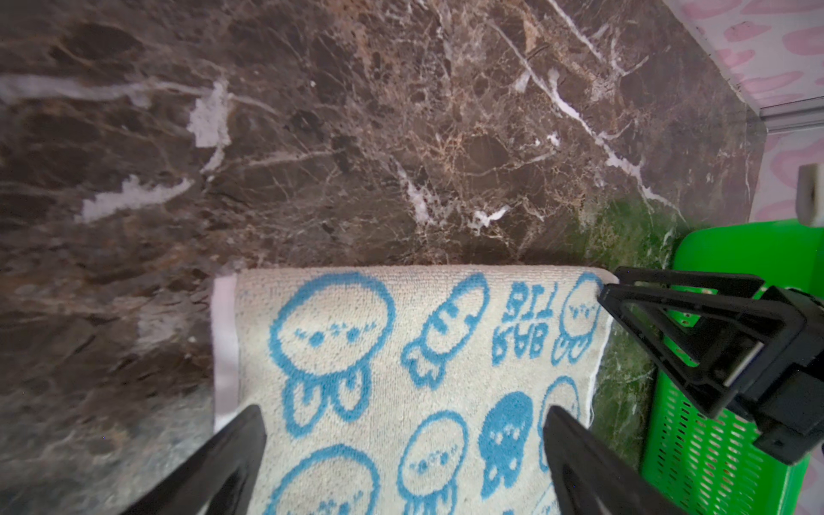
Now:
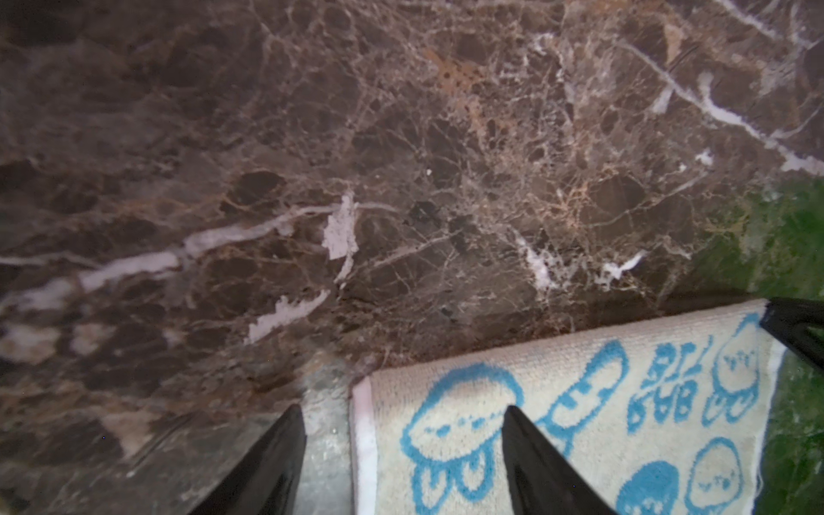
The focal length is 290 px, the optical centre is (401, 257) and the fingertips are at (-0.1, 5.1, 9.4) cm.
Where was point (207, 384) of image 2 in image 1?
[15, 264]
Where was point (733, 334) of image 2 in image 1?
[574, 285]
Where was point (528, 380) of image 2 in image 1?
[399, 292]
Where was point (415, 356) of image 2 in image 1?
[291, 266]
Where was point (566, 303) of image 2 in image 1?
[442, 240]
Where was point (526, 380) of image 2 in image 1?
[397, 291]
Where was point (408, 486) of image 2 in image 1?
[278, 400]
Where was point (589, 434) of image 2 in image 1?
[459, 362]
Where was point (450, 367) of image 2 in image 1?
[324, 271]
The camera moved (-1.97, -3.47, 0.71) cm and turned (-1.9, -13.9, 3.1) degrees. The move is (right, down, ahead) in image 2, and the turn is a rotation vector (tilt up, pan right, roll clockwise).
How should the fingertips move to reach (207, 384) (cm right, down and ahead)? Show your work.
In image 1: (15, 264)
Lens distortion: small
Without the rotation = (15, 264) rotated by (1.9, 13.9, -3.1) degrees = (165, 268)
Parallax in y = 268 − 384 = -116 px
Pixels from centre = 268 − 257 = 11 px
Depth = (focal length × move down − pixels from centre × move ahead) / parallax = (290 × (-3.47) − 11 × 0.71) / (-116) = (-1006.3 − 7.81) / (-116) = -1014.11 / (-116) = 8.7 cm
Right of the camera ≈ -5.8 cm
Down from the camera ≈ 3.6 cm
Offset = (right, down, depth) − fingertips = (-5.8, 3.6, 8.7) − (-0.1, 5.1, 9.4) = (-5.7, -1.5, -0.7) cm
If I closed now, would that point be between the fingertips? no
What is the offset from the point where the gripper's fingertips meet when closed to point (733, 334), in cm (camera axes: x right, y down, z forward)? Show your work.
In image 1: (574, 285)
Lens distortion: small
Without the rotation = (574, 285) rotated by (1.9, 13.9, -3.1) degrees = (689, 267)
Parallax in y = 267 − 334 = -67 px
Pixels from centre = 267 − 257 = 10 px
Depth = (focal length × move down − pixels from centre × move ahead) / parallax = (290 × (-3.47) − 10 × 0.71) / (-67) = (-1006.3 − 7.1) / (-67) = -1013.4 / (-67) = 15.1 cm
Right of the camera ≈ 17.4 cm
Down from the camera ≈ 3.8 cm
Offset = (right, down, depth) − fingertips = (17.4, 3.8, 15.1) − (-0.1, 5.1, 9.4) = (17.5, -1.3, 5.7) cm
If I closed now, would that point be between the fingertips? no
